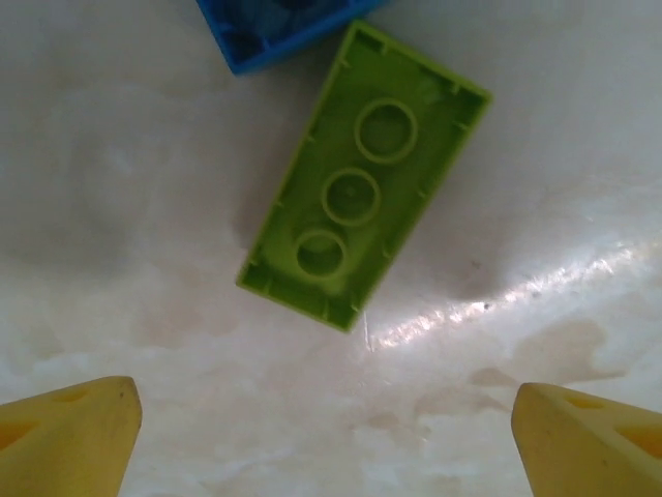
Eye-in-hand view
To grasp the lime green lego, the gripper must open about 3.0 cm.
Physically, the lime green lego is about 6.3 cm in length.
The lime green lego is at a depth of 8.7 cm.
